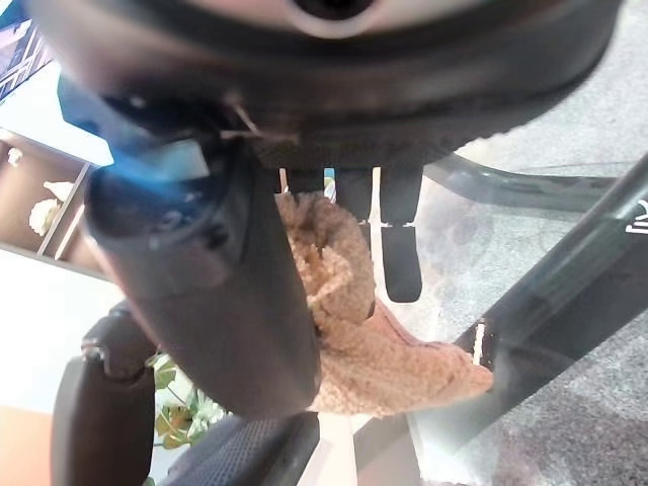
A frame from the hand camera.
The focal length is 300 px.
Depth-wise, the point at column 139, row 22 or the point at column 113, row 399: which comes first?
Looks like the point at column 139, row 22.
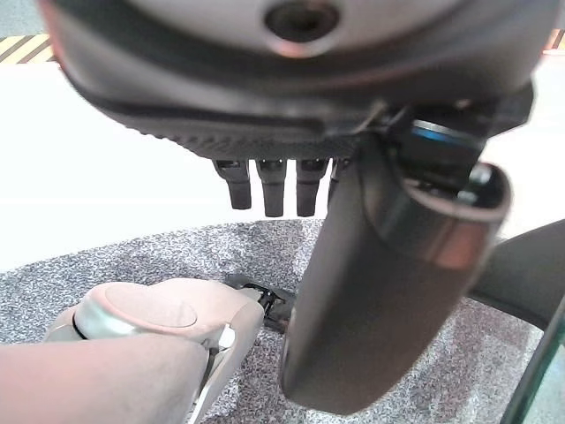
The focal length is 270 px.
Depth-wise, the point at column 176, row 230 or the point at column 387, row 143: which comes first?
Looks like the point at column 387, row 143.
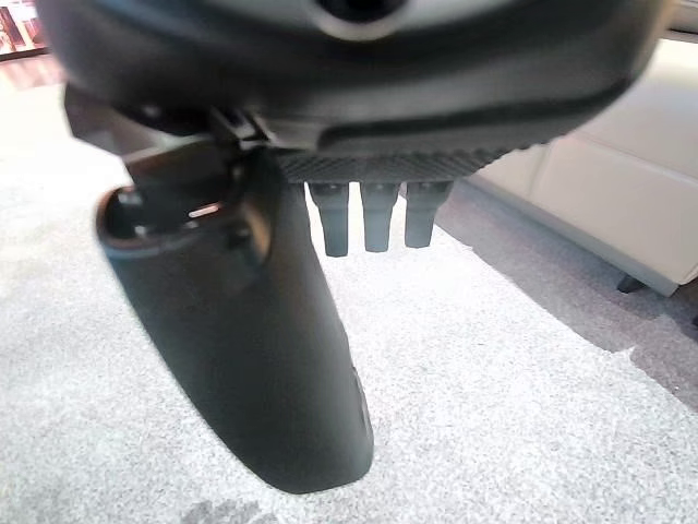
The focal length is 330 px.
Depth-wise, the point at column 81, row 421 or the point at column 156, row 341: which comes first?
Looks like the point at column 156, row 341.
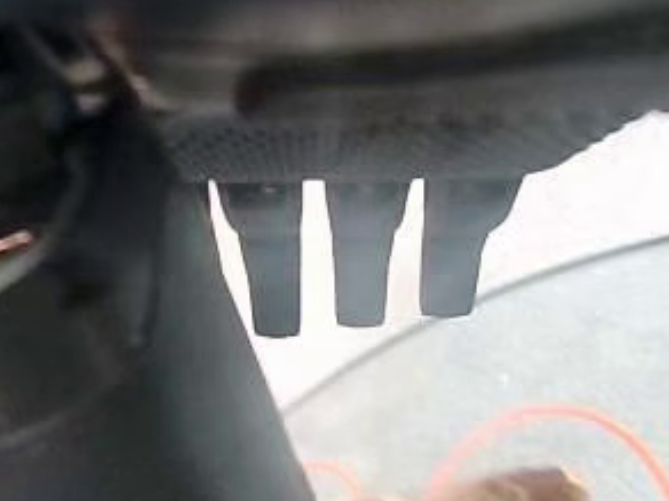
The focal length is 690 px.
Depth-wise, the point at column 443, row 351 or the point at column 246, row 346: which comes first?
Looks like the point at column 246, row 346.
